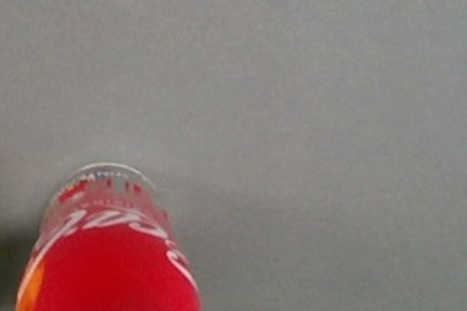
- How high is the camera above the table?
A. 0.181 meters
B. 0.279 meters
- B. 0.279 meters
